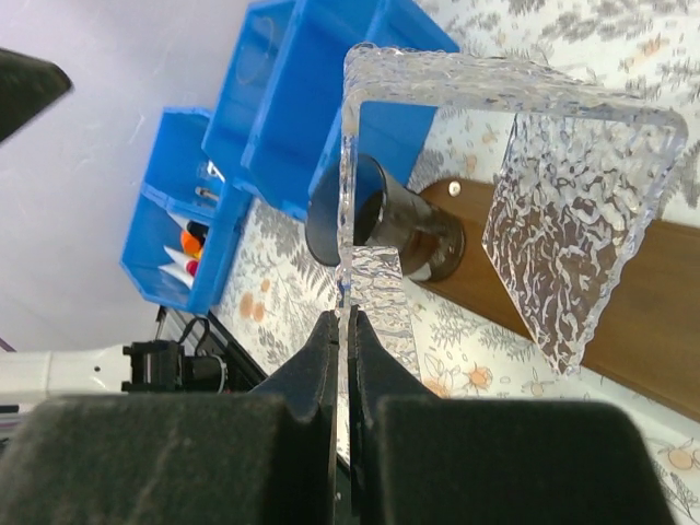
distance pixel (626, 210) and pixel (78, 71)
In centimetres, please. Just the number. 82.4
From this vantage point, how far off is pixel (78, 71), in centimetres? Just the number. 68.7
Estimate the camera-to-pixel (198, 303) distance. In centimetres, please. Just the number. 68.0
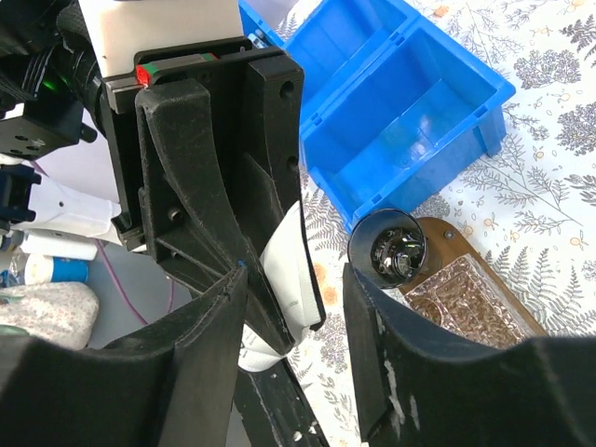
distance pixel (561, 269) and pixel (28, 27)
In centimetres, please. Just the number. 48.4
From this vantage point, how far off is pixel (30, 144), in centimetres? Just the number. 22.0
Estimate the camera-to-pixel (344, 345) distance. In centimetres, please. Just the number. 51.9
